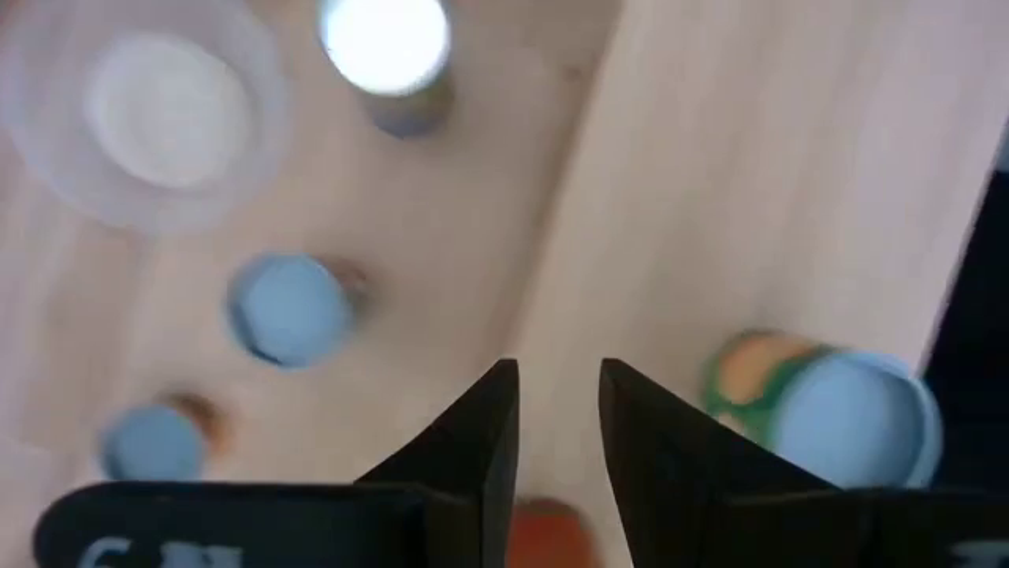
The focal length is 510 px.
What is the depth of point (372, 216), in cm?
36.4
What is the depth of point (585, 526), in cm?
23.8
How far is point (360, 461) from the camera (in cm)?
37.2
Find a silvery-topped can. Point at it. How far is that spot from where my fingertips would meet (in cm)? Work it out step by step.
Where the fingertips would meet: pixel (556, 378), depth ≈ 11.0 cm
Silvery-topped can: pixel (387, 37), depth ≈ 26.4 cm
Ahead = object depth - fingertip depth = 26.4 - 11.0 = 15.4 cm
Right of the fingertips ≈ -7.4 cm
Down from the fingertips ≈ -15.0 cm
Straight-line distance = √(ahead² + right² + down²) = √(15.4² + (-7.4)² + (-15.0)²) = 22.7 cm
